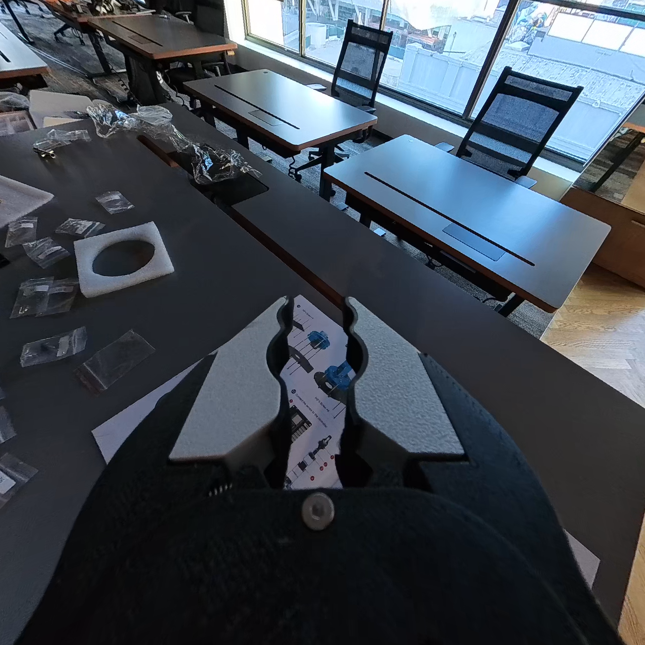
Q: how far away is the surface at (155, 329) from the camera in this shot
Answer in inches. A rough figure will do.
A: around 14 inches
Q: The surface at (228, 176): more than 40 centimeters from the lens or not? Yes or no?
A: yes
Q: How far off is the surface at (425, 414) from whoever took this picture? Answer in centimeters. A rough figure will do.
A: around 7 centimeters
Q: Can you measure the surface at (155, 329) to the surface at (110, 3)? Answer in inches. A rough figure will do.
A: around 181 inches
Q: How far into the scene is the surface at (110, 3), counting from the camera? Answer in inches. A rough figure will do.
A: around 111 inches
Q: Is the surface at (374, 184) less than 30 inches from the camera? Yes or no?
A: no
